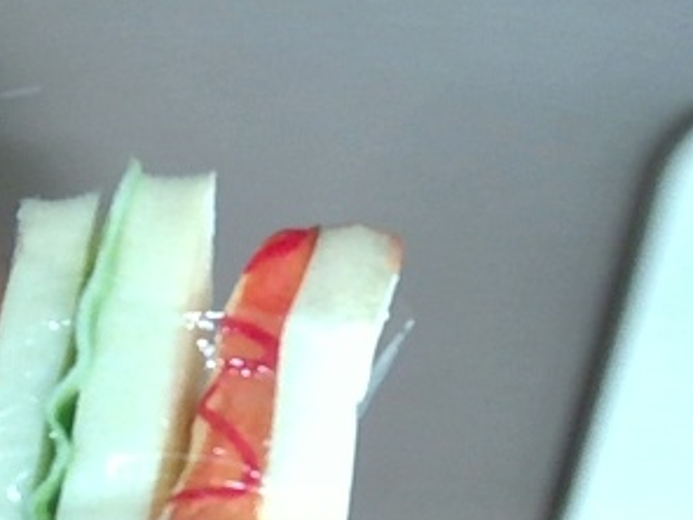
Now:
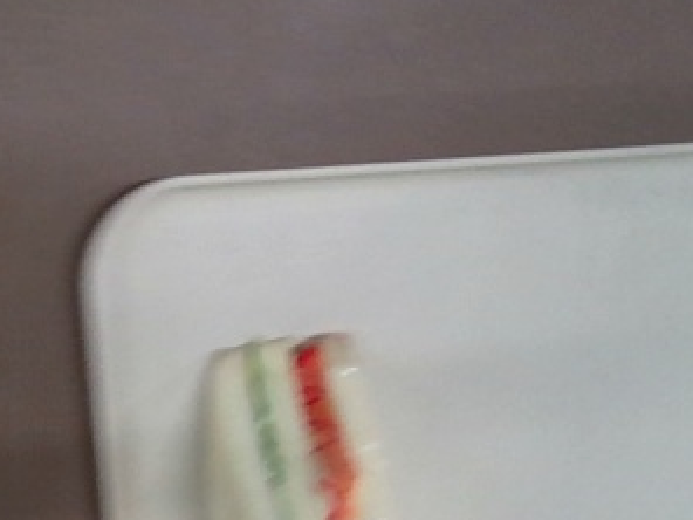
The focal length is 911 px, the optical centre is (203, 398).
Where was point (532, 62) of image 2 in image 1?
out of view
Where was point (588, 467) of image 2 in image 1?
out of view
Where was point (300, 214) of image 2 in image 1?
out of view
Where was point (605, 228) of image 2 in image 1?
out of view
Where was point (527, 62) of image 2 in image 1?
out of view
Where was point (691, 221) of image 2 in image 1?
out of view
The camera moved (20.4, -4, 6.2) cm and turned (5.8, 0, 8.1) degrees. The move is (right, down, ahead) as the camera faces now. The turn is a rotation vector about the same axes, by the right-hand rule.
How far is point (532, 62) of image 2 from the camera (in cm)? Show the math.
Match in image 1: out of view, so can't triangulate
Depth by eye ≈ 31.1 cm
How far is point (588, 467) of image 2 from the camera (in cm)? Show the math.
Match in image 1: out of view, so can't triangulate
Depth by eye ≈ 36.4 cm
